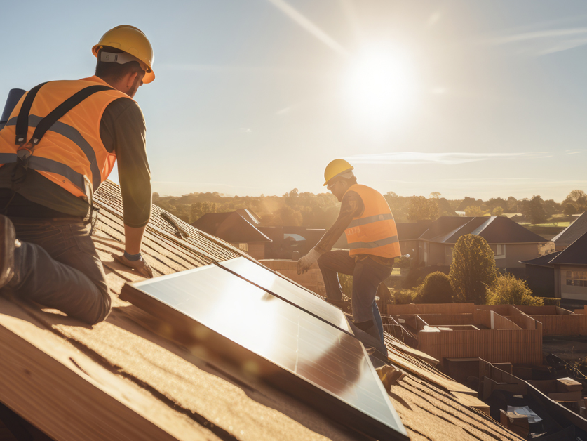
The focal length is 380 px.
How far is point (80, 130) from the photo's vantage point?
2066mm

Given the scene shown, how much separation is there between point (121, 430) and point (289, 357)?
1.09 meters

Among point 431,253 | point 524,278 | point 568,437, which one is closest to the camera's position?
point 568,437

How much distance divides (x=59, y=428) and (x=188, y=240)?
245 inches

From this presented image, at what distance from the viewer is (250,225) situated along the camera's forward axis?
94.6 feet

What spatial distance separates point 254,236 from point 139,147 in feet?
85.4

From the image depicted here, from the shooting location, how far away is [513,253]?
5274cm

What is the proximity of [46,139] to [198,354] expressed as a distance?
1382 millimetres

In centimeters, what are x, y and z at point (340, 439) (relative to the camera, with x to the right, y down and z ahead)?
(21, 99, 174)

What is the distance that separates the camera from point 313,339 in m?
2.73

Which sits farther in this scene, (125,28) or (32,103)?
(125,28)

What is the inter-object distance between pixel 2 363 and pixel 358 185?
4924 mm

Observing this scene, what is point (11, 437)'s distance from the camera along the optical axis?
5.97ft

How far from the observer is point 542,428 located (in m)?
9.31

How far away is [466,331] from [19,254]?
19118 millimetres

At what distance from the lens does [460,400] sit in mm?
4563

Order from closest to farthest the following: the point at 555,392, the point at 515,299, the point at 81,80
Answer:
the point at 81,80
the point at 555,392
the point at 515,299

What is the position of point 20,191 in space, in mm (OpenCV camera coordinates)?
(-1384, -147, 1865)

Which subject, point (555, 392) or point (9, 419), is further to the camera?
point (555, 392)

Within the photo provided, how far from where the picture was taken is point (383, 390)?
2.53m

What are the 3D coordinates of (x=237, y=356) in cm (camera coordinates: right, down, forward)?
(-28, 68, 191)

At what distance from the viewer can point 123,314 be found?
211cm

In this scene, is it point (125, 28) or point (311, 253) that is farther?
point (311, 253)
